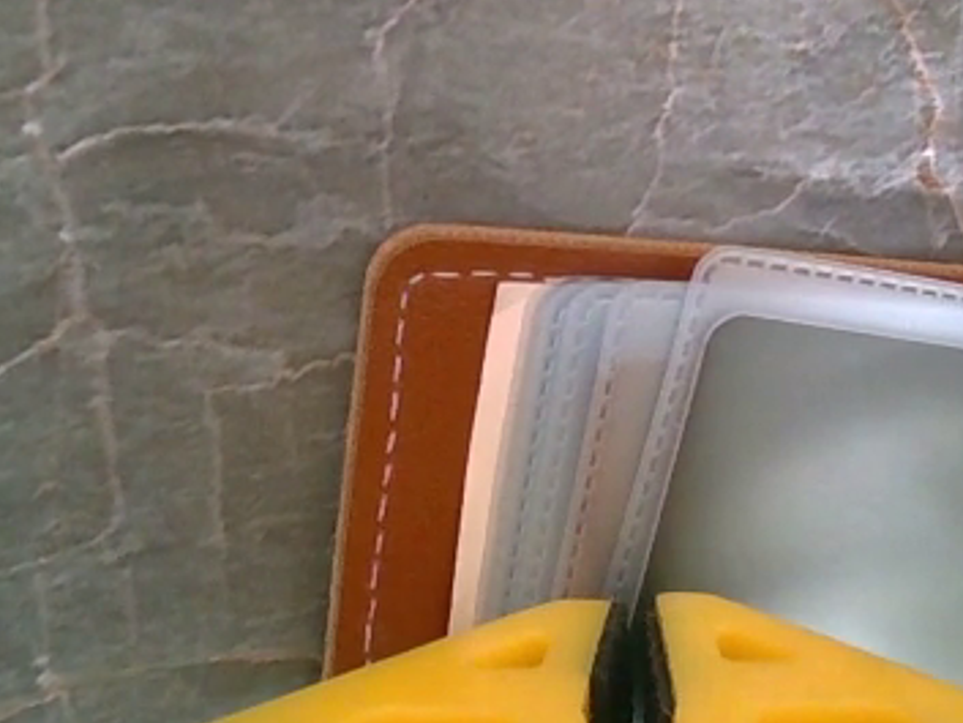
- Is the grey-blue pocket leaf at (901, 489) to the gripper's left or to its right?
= right
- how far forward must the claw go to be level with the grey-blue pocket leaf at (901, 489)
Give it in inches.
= 0.4
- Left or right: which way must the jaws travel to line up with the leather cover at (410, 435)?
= left
